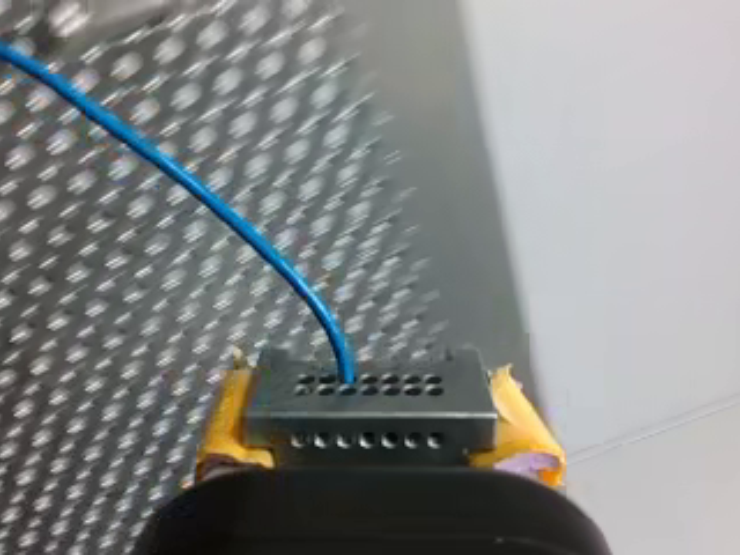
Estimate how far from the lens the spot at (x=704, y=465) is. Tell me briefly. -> Depth: 0.464 m.
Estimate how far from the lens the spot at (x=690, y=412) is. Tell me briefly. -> Depth: 0.446 m.
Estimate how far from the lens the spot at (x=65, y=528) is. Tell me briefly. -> Depth: 0.403 m.
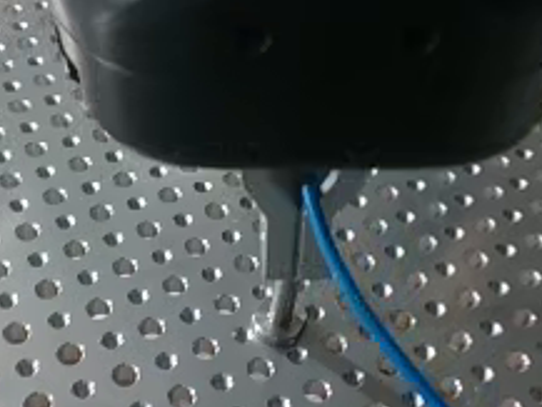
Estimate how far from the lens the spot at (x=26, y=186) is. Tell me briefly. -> Depth: 0.295 m.
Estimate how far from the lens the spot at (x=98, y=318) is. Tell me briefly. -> Depth: 0.258 m.
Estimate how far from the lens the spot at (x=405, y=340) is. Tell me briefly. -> Depth: 0.267 m.
